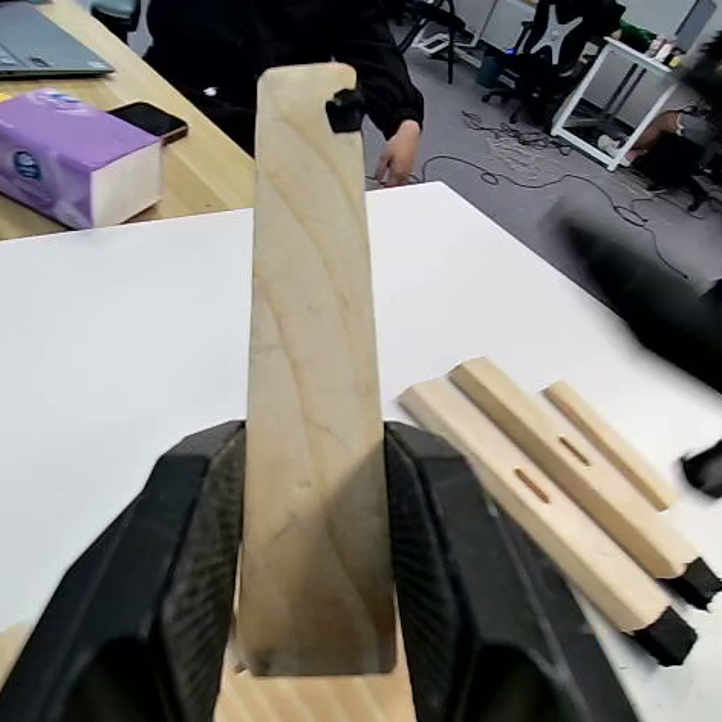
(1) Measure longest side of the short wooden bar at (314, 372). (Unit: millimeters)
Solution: Roughly 139 mm.
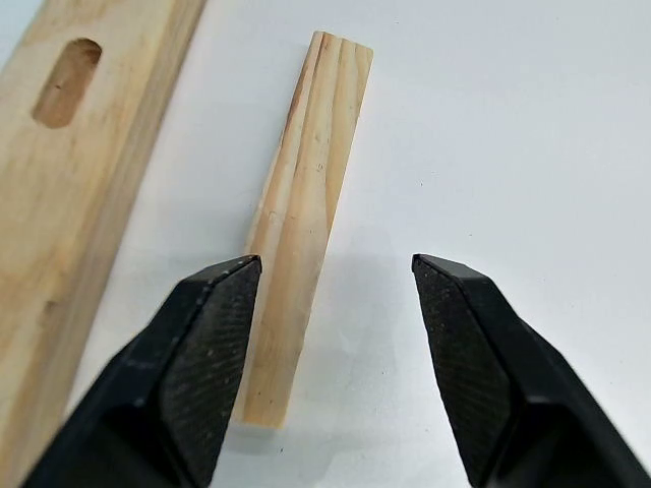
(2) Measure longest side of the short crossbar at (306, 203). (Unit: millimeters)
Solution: Roughly 152 mm.
